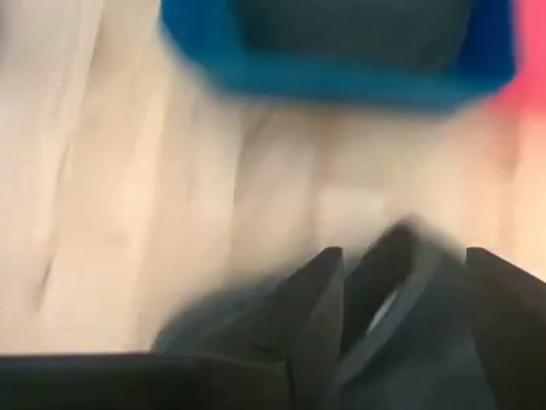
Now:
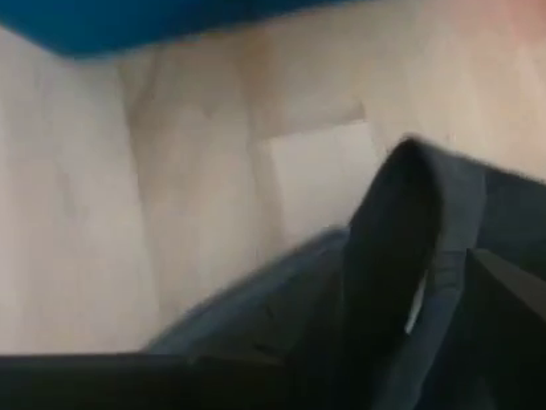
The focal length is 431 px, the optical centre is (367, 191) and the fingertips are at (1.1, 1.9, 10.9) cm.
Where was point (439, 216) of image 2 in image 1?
[413, 270]
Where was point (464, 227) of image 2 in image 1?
[421, 278]
